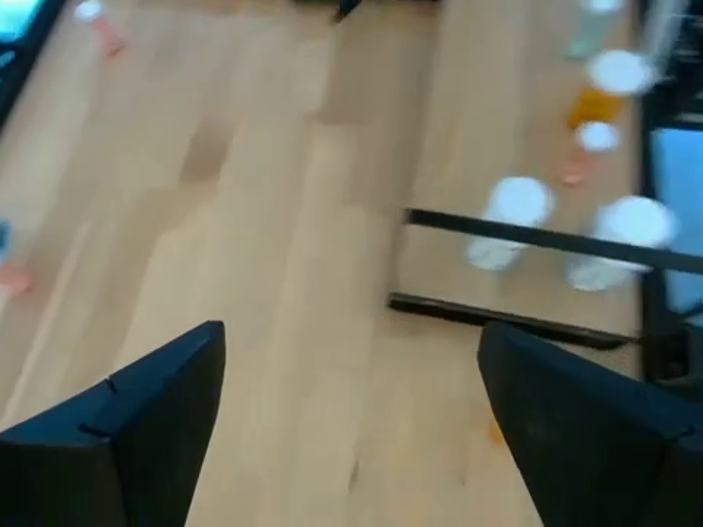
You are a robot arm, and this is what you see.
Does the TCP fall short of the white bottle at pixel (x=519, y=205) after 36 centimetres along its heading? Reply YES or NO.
NO

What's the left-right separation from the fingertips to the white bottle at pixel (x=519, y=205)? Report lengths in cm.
14.1 centimetres right

